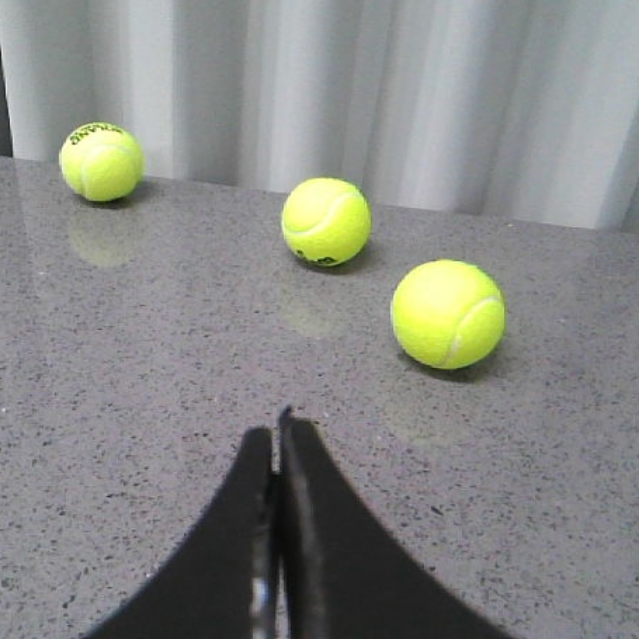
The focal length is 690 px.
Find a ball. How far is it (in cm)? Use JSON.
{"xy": [448, 312], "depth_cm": 39.6}
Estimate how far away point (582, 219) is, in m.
0.633
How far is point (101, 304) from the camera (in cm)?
46.9
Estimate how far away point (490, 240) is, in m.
0.591
